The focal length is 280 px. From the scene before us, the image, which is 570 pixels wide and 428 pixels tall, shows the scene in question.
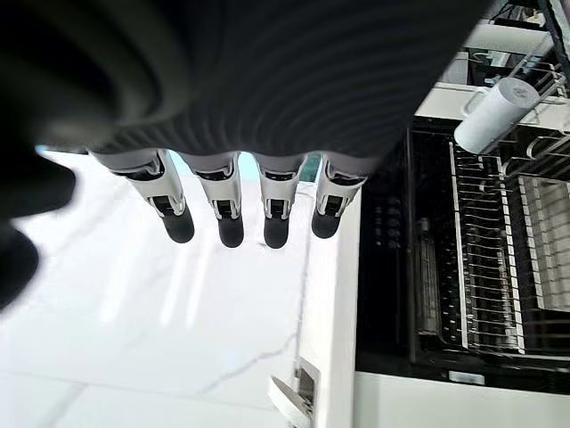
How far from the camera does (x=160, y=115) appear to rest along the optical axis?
65mm

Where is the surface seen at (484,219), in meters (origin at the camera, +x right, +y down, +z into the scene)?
(0.414, -0.017, 0.548)

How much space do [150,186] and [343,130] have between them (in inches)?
3.23

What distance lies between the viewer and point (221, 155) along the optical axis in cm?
8.9

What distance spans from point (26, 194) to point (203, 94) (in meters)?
0.044

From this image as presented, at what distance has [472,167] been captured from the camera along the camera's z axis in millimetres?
577

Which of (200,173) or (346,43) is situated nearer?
(346,43)

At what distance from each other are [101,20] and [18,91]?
1.8 cm

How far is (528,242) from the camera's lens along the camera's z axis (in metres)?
0.529

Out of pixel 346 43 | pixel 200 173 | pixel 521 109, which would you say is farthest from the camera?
pixel 521 109

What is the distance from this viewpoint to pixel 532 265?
0.518 meters

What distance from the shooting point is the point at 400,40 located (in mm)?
52

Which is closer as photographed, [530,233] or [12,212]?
[12,212]

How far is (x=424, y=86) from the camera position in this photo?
6.2cm

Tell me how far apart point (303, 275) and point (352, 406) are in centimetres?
57.1

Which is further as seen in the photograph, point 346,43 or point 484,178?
point 484,178

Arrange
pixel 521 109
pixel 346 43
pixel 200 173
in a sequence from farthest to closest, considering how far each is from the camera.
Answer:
pixel 521 109, pixel 200 173, pixel 346 43

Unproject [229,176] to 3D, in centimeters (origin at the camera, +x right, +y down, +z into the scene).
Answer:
(-1.7, -2.2, 11.8)

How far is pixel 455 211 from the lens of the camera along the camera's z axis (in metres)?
0.555

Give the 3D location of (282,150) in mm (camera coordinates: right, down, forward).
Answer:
(3, -21, 76)

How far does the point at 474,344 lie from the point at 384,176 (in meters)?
0.341

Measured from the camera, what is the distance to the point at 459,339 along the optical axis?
50.0 centimetres
